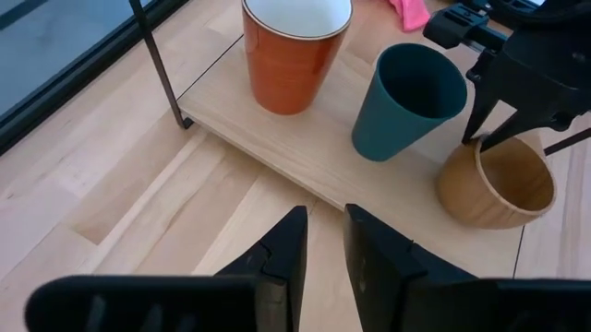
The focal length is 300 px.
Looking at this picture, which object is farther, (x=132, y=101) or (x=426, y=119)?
(x=132, y=101)

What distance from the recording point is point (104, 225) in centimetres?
30.3

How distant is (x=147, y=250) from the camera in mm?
299

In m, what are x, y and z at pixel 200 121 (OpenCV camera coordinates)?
(-0.105, -0.052, 0.323)

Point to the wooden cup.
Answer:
[496,181]

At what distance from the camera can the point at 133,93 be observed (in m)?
0.371

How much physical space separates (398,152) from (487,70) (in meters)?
0.114

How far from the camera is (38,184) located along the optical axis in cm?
30.9

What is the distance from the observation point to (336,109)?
0.358 meters

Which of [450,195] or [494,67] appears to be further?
[450,195]

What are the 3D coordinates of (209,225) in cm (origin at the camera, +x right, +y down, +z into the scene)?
(-9.5, 6.0, 31.9)

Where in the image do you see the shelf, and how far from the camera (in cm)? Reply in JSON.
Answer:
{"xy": [305, 143], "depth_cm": 33.1}

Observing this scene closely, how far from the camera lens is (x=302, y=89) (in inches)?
11.68

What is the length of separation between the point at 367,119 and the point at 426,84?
0.224ft

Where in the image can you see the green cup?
(404, 100)

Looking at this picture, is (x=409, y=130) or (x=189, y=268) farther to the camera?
(x=189, y=268)

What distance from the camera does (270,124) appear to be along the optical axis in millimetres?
333

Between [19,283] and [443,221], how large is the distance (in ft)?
1.378

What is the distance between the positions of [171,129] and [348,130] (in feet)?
0.695

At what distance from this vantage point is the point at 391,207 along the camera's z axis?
1.049 ft
